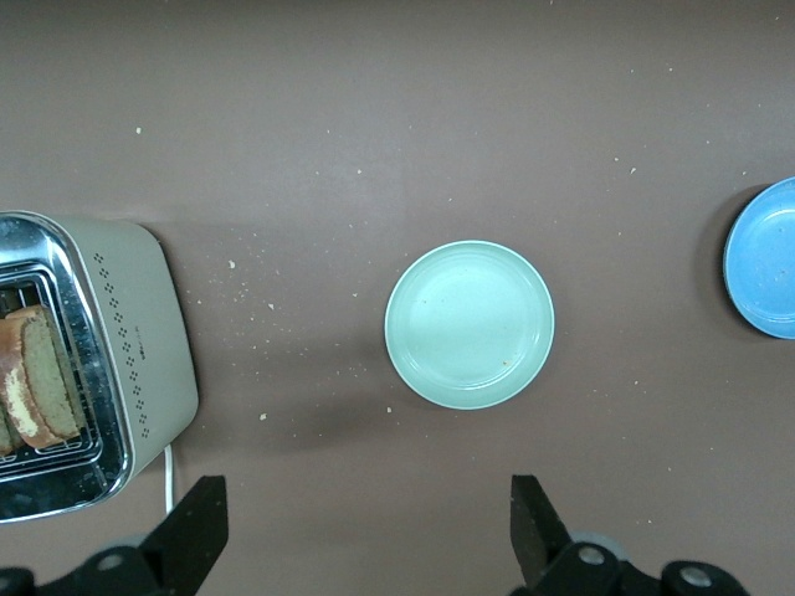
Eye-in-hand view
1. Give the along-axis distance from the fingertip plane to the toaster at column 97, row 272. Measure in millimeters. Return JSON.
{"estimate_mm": 237}
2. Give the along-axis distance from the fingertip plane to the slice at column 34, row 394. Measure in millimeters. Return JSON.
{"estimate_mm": 169}
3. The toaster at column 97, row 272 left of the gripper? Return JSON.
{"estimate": true}
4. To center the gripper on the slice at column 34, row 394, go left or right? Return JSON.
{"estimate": "left"}
